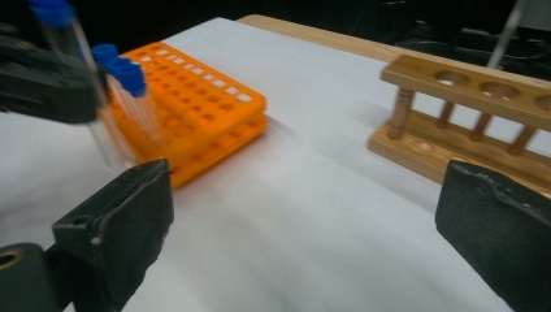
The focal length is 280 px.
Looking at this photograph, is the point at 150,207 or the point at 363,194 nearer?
the point at 150,207

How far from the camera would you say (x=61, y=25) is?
0.12 m

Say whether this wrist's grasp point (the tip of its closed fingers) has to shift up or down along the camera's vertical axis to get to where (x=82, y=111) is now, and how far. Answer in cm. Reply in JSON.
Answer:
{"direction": "up", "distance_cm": 2.9}

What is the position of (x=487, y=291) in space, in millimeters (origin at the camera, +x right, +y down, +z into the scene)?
(134, 86, 177)

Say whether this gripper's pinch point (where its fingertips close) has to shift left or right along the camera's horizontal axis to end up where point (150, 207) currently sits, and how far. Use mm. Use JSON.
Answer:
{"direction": "left", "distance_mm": 41}

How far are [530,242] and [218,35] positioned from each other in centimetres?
55.8

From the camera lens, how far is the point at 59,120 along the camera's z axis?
0.466 feet

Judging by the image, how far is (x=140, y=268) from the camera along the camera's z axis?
0.07 m

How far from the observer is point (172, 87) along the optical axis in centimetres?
30.8

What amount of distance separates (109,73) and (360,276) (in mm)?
230

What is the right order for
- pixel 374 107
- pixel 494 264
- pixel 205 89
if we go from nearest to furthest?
1. pixel 494 264
2. pixel 205 89
3. pixel 374 107

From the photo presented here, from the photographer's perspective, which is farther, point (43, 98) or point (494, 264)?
point (43, 98)

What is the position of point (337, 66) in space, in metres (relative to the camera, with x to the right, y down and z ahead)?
(0.089, -0.127, 0.403)

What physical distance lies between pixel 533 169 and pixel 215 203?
260 millimetres

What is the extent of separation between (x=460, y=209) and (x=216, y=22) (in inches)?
24.13

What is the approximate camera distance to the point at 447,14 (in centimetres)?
150.3

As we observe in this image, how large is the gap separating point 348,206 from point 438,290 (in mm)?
82

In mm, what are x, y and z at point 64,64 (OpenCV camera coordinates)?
(-104, -45, 138)

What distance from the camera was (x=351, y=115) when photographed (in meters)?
0.32

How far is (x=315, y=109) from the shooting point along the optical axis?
1.098 feet

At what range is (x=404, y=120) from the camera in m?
0.25

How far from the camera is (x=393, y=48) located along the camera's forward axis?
18.61 inches

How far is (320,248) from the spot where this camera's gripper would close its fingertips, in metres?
0.12

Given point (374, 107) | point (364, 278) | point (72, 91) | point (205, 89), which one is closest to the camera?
point (72, 91)

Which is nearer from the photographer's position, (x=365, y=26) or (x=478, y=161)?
(x=478, y=161)

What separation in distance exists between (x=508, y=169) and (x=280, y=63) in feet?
1.02

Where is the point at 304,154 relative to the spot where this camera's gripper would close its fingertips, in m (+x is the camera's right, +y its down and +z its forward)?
(0.021, -0.008, 0.170)
